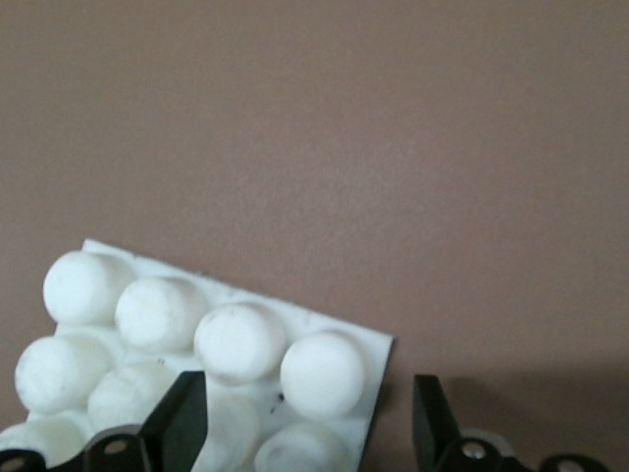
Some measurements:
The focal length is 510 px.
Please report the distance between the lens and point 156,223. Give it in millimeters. 212 millimeters
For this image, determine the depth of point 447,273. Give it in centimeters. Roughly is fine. 18 centimeters
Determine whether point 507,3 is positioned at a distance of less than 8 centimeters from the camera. no
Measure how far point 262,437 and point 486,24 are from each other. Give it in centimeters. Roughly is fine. 17 centimeters
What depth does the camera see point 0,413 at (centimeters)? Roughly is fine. 22 centimeters
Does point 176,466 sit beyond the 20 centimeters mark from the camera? no
